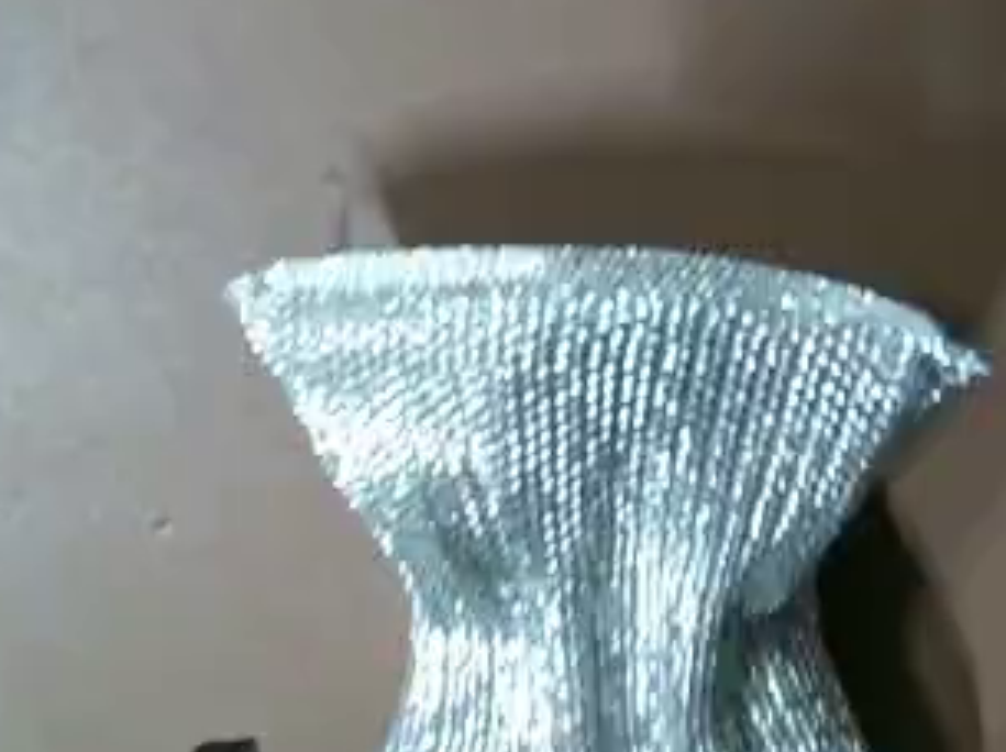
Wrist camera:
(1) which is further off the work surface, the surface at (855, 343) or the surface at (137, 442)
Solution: the surface at (855, 343)
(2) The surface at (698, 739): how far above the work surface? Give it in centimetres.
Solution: 2.7 cm
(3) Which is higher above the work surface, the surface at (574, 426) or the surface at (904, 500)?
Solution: the surface at (574, 426)
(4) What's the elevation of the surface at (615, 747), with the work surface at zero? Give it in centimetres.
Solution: 2.8 cm
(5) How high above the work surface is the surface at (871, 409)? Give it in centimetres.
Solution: 2.3 cm
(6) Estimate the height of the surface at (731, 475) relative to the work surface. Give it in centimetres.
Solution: 2.5 cm
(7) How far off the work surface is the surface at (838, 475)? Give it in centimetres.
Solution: 2.3 cm
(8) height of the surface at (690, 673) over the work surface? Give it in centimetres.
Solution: 2.6 cm
